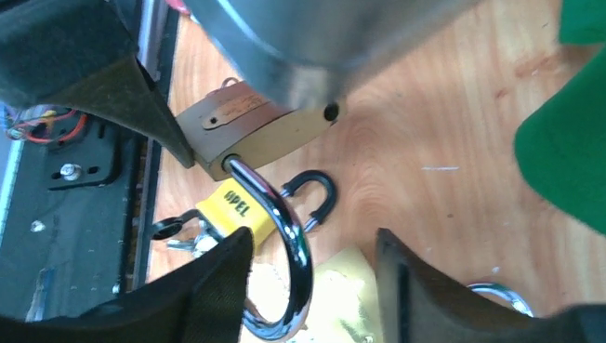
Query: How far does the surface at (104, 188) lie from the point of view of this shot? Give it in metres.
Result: 0.331m
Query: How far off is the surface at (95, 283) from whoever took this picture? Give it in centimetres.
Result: 30.4cm
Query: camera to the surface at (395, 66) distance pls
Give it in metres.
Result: 0.290m
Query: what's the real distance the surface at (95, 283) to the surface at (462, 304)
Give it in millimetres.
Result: 300mm
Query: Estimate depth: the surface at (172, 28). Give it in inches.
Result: 14.8in
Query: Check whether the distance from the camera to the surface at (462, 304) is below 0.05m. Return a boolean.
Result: false
